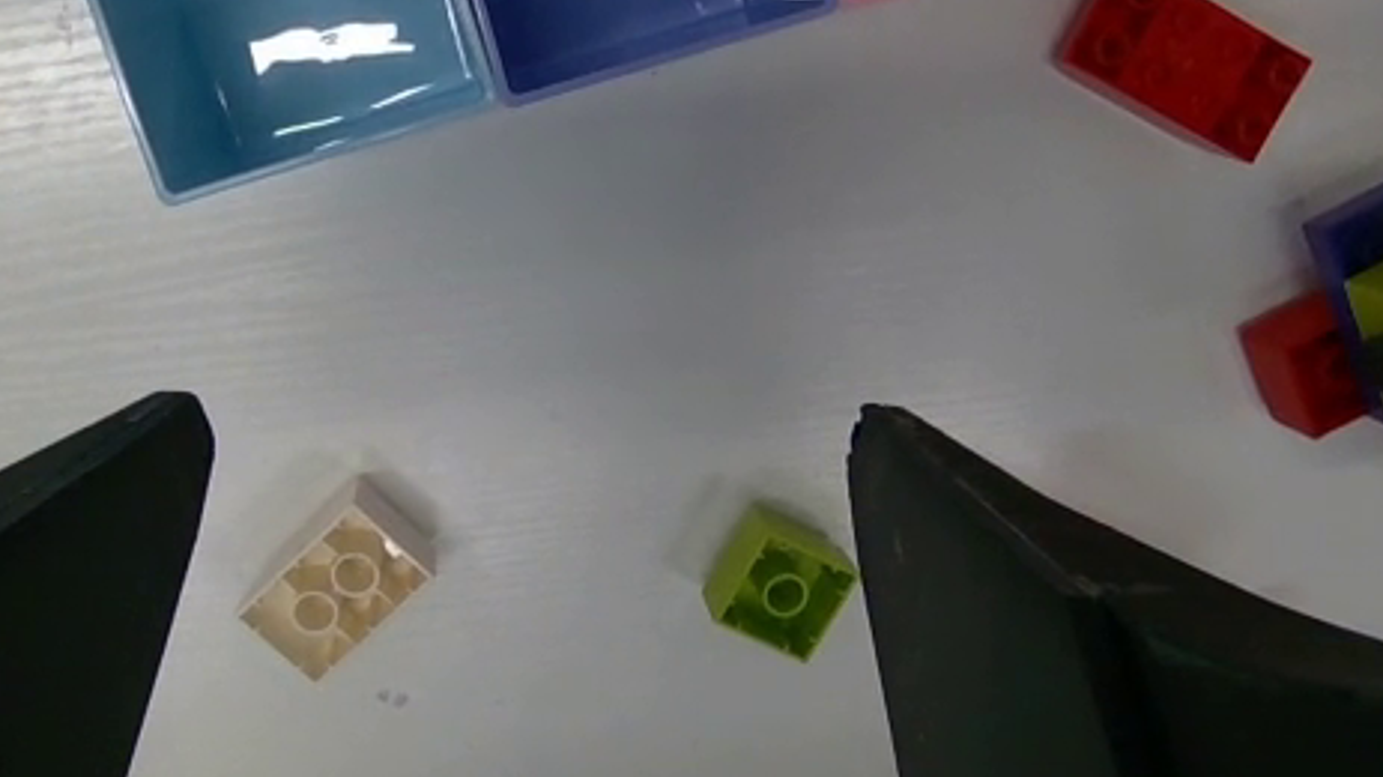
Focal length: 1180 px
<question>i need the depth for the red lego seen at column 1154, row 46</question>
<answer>~31.1 cm</answer>
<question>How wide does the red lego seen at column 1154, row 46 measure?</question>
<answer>~3.3 cm</answer>
